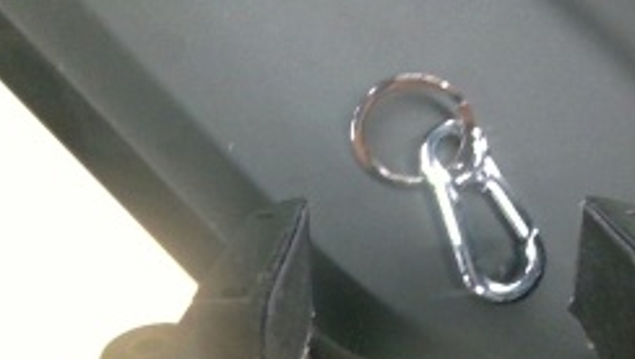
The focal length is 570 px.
Do you think the black oval tray @ column 628, row 14 or point column 628, row 292 is closer to the camera? Answer in a sentence.
Answer: Point column 628, row 292 is nearer.
From this vantage point, how far off is point column 58, row 84? Answer in a sentence.
Answer: Its depth is about 6 inches.
Guess how far the silver carabiner clip @ column 482, row 219 is from the lens. Tell me briefly.
Answer: Approximately 6 inches.
How far away does point column 441, row 16 sit from the point where this was shot? Tell me briefly.
Answer: Roughly 6 inches from the viewpoint.
Estimate how far from the lens point column 386, row 219 is. Answer in a sentence.
Answer: I'd estimate 6 inches.
